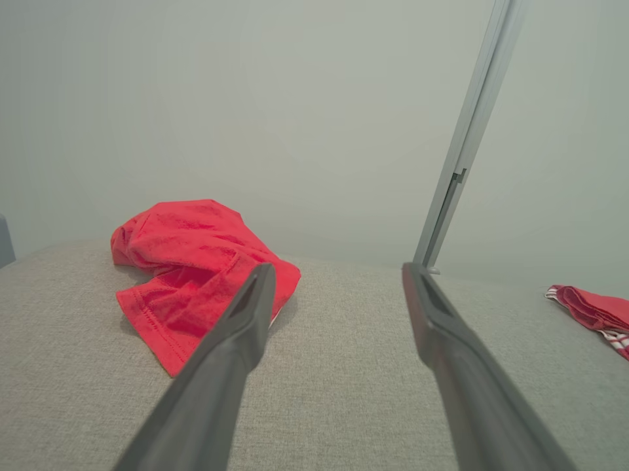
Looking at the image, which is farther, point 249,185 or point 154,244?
point 249,185

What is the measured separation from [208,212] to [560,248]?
2.914ft

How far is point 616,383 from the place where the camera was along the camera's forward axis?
0.939 feet

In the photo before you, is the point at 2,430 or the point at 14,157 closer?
the point at 2,430

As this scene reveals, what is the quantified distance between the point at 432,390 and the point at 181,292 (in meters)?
0.225

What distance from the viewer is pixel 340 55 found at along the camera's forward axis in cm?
62.7

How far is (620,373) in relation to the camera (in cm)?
30.1

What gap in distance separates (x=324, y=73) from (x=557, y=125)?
53.3 cm

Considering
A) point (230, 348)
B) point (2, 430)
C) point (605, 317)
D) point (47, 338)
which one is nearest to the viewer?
point (230, 348)

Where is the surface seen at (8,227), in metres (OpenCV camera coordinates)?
(-0.688, -0.018, 0.760)

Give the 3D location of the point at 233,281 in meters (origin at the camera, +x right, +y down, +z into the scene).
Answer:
(-0.065, 0.038, 0.267)

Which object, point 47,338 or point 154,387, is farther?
point 47,338

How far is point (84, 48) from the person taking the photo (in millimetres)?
623

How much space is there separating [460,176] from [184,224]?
0.627m

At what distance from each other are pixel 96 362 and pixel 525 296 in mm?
533

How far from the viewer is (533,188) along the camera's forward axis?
2.390 feet

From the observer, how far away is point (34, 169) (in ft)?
2.325

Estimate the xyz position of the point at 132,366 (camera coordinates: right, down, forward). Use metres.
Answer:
(-0.136, 0.099, 0.246)

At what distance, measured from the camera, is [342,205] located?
0.740 m

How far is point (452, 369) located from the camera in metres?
0.065

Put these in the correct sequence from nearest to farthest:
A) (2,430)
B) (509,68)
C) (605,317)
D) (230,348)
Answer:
(230,348), (2,430), (605,317), (509,68)

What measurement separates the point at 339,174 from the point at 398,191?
5.52 inches

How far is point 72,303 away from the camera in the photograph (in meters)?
0.312
